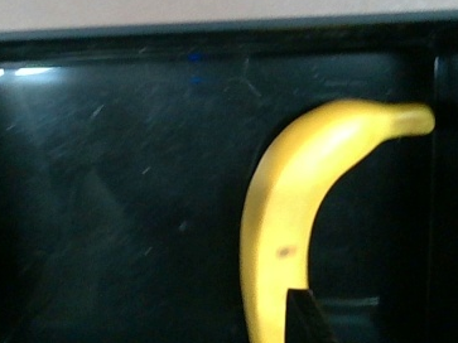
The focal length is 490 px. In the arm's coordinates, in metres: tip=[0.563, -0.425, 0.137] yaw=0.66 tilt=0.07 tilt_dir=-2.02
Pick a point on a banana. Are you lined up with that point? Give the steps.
Banana: at (280, 226)
Going straight down, the gripper lands at: (169, 203)
Gap right in the image ≈ 0.062 m
Gap up in the image ≈ -0.001 m
Image right, in the arm's axes = (cos(yaw), sin(yaw)) = (cos(0.66), sin(0.66)) = (0.790, 0.613)
Image up, in the arm's axes = (-sin(yaw), cos(yaw)) = (-0.613, 0.790)
Move = gap right × image right + gap up × image up = 0.062 × (0.790, 0.613) + (-0.001) × (-0.613, 0.790) = (0.050, 0.037) m
Target = tip + move = (0.563, -0.425) + (0.050, 0.037) = (0.613, -0.388) m
Distance to move = √(0.050² + 0.037²) = 0.062 m
Lined up (within 0.02 m)? 0.062 ≥ 0.02, so no
